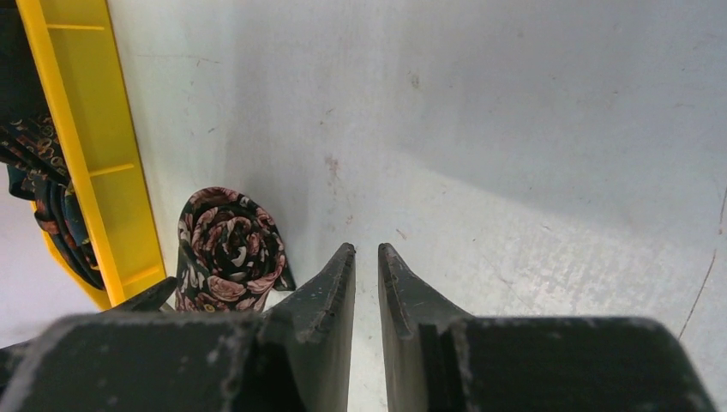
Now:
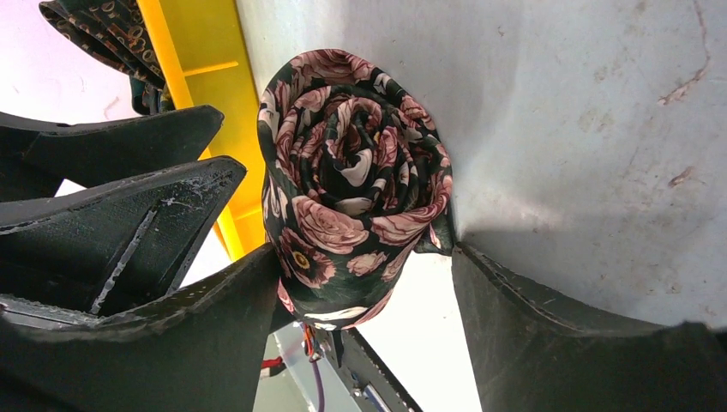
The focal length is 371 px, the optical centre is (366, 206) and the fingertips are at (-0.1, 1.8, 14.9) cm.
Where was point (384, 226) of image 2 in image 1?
[252, 285]
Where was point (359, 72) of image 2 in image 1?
[230, 197]
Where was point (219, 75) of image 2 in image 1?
[118, 174]
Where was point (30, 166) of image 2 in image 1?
out of view
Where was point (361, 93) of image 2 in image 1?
[235, 210]
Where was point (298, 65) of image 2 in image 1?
[194, 201]
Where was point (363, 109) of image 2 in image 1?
[240, 222]
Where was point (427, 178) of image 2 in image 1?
[273, 256]
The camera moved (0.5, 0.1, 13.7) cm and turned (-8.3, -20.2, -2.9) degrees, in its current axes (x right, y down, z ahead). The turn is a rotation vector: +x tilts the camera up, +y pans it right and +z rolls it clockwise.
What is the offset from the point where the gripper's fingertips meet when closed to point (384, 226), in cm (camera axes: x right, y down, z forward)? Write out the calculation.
Match in image 1: (252, 285)
Lens distortion: too large to triangulate
Depth by eye ≈ 11.1 cm
Right of the camera = (x − centre x) × depth ÷ focal length = (384 − 366) × 11.1 ÷ 371 = 0.5 cm
Down from the camera = (y − centre y) × depth ÷ focal length = (226 − 206) × 11.1 ÷ 371 = 0.6 cm
From the fingertips = (right, down, depth) − fingertips = (0.5, 0.6, 11.1) − (-0.1, 1.8, 14.9) = (0.6, -1.2, -3.8) cm
Between the fingers? no
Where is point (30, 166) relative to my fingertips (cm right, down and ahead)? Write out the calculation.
Match in image 1: out of view, so can't triangulate
Depth by eye ≈ 19.3 cm
Right of the camera ≈ -17.8 cm
Down from the camera ≈ -2.1 cm
From the fingertips = (right, down, depth) − fingertips = (-17.8, -2.1, 19.3) − (-0.1, 1.8, 14.9) = (-17.7, -3.9, 4.4) cm
Between the fingers? no
